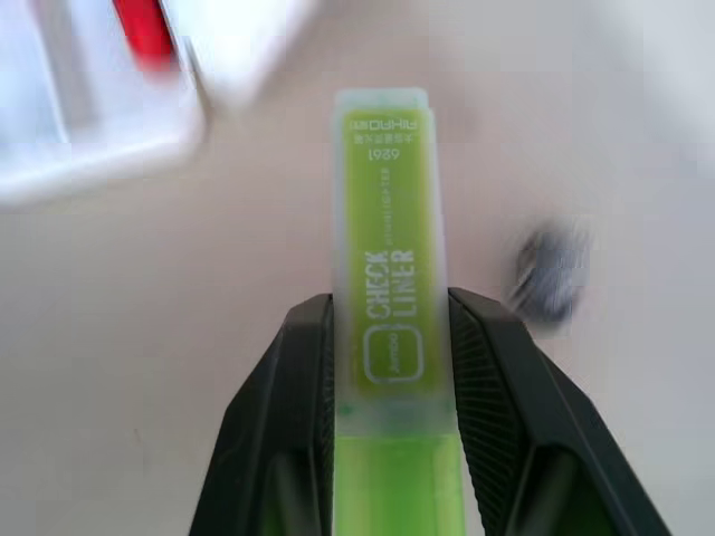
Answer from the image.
What distance separates pixel x=301, y=345 from the camera, in inches? Just the number.
=> 2.8
i need the depth for pixel x=488, y=468
(Unit: inches) Just the number.
=> 2.7
In three-dimensional space, how far apart are pixel x=285, y=364 and pixel x=475, y=374, in inches? Just the number.
=> 1.2
